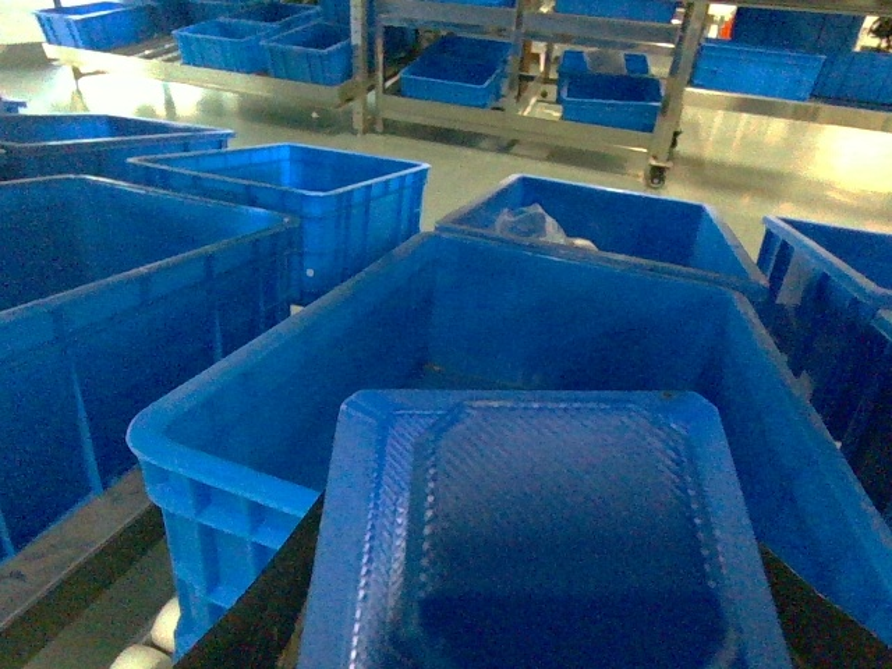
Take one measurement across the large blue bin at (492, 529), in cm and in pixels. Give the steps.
True span ≈ 5.0 cm
Edge pixels: (321, 529), (751, 529)
Apparent span = 751 - 321 = 430 px
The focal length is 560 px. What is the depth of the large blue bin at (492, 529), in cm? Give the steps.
Distance = focal length * true span / apparent span = 560 * 5.0 / 430 = 6.5 cm
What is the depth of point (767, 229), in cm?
89.6
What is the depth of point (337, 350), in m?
0.42
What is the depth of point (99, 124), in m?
1.22
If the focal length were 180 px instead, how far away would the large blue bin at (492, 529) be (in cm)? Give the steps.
Distance = focal length * true span / apparent span = 180 * 5.0 / 430 = 2.1 cm
